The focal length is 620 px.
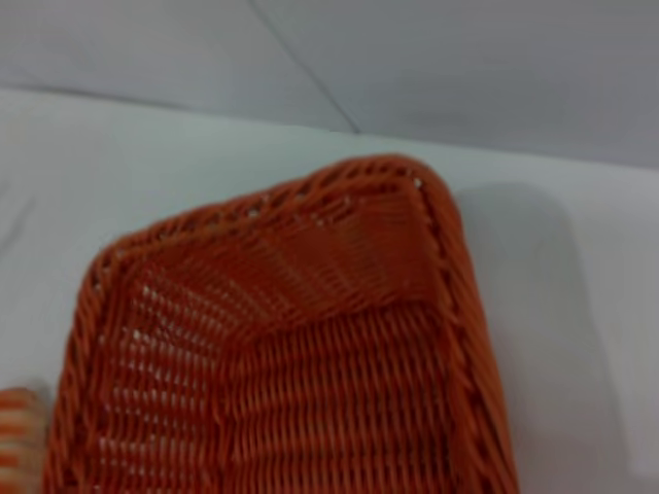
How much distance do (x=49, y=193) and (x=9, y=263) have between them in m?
0.066

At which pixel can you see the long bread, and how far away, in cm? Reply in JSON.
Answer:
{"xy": [13, 433], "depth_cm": 38.8}

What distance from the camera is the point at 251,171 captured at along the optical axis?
0.426 meters

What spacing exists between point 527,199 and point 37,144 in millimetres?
462

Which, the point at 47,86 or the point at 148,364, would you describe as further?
the point at 47,86

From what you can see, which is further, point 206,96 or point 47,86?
point 47,86

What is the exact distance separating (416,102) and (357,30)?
5.7 cm

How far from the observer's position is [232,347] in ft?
1.172

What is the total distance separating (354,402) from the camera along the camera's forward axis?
0.311 metres

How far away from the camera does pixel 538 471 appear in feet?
0.859

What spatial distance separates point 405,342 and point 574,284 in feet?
0.275

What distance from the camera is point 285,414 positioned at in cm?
32.6

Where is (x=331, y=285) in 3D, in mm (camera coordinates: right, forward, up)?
(-3, 324, -19)

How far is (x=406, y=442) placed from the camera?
291 millimetres

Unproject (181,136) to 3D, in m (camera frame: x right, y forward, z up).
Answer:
(-0.119, 0.482, 0.086)

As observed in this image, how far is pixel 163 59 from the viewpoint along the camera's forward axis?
1.350ft

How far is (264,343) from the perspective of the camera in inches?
13.84

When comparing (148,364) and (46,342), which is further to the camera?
(46,342)

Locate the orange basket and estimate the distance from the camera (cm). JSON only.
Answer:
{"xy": [308, 350], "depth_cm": 33.5}
